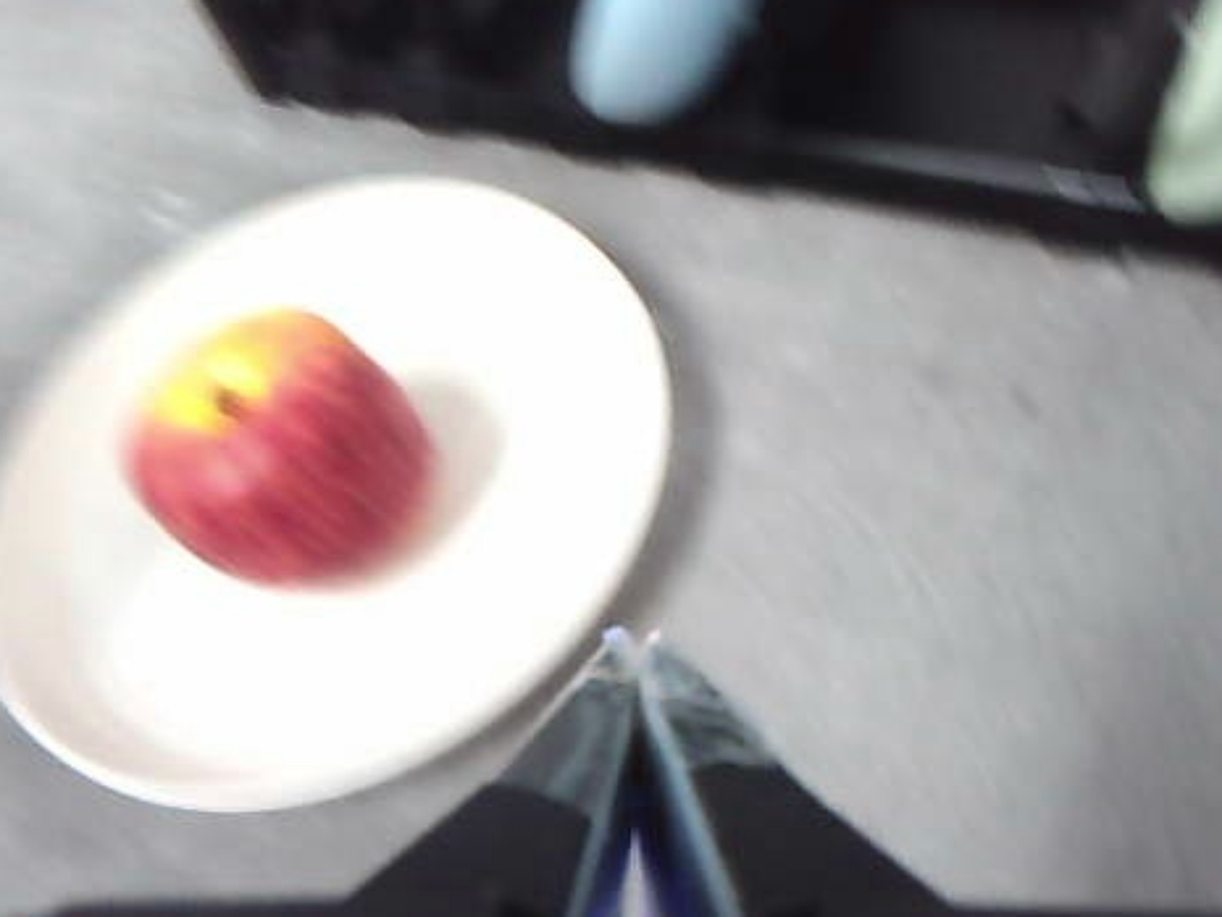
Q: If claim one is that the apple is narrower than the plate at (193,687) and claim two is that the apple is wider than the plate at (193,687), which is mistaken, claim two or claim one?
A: claim two
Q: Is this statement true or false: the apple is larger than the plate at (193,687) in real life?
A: false
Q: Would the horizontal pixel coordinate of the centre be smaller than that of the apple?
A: no
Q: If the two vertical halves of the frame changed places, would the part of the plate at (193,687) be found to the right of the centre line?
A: yes
